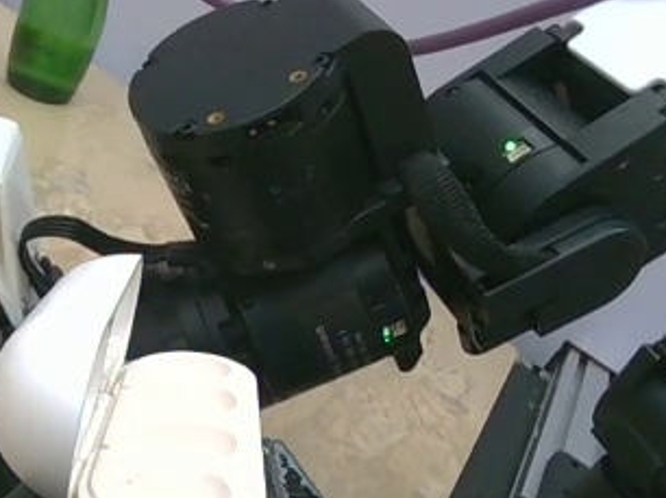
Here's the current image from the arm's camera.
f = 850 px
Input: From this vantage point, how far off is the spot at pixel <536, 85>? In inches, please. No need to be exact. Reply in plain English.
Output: The depth of the spot at pixel <536, 85> is 11 in.
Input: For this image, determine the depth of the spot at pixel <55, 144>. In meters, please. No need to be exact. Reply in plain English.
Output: The camera is separated from the spot at pixel <55, 144> by 0.65 m.
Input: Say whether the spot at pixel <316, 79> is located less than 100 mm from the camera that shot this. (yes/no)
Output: No.
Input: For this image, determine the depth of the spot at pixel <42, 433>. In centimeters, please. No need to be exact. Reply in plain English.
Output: The camera is separated from the spot at pixel <42, 433> by 10 cm.
